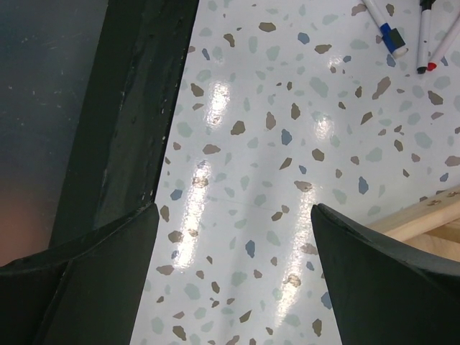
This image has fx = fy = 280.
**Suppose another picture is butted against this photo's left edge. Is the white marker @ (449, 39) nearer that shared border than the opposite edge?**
No.

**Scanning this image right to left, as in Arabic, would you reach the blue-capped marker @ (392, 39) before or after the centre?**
Before.

